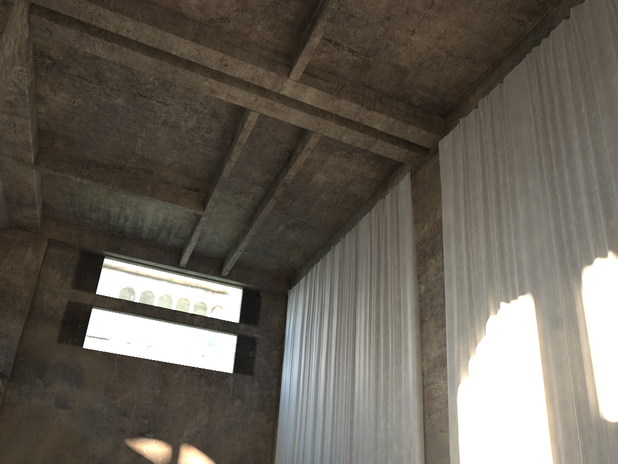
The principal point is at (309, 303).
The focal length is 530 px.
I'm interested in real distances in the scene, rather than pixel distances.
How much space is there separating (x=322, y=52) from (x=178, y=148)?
15.0ft

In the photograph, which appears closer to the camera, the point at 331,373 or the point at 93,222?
the point at 331,373

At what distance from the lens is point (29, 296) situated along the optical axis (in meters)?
15.5

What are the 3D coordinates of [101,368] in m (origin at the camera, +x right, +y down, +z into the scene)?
(-6.25, 1.94, 15.98)

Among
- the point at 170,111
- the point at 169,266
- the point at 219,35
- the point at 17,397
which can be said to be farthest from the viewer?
the point at 169,266

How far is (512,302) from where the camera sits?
812 cm

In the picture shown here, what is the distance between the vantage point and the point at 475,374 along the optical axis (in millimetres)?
8591

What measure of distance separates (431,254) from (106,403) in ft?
34.6

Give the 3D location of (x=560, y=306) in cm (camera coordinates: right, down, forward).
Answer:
(346, 4, 729)

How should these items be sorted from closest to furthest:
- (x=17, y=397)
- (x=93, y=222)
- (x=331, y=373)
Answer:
1. (x=331, y=373)
2. (x=17, y=397)
3. (x=93, y=222)

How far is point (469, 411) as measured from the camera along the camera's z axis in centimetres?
861

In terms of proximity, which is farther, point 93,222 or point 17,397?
point 93,222

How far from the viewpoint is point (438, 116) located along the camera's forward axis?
11426 mm

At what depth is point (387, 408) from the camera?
35.8 feet

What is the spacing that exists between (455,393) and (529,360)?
1.67m

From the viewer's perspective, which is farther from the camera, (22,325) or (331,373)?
(22,325)

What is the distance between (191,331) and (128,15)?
3777 centimetres

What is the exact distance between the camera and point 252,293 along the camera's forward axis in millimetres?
18843

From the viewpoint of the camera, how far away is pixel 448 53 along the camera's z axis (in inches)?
391

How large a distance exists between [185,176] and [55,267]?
5.67 m

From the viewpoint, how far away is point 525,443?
7.31 metres

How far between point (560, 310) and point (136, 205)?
12143mm

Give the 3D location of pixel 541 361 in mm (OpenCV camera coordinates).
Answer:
(3216, 800, 7350)
